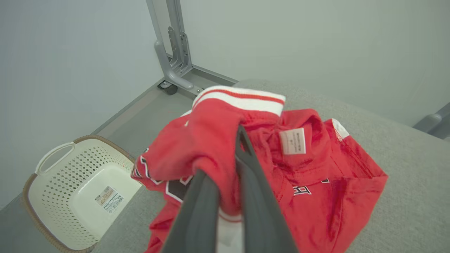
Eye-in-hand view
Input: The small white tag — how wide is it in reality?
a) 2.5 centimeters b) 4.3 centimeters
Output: a
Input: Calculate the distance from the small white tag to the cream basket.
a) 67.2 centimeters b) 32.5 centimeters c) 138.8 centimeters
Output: a
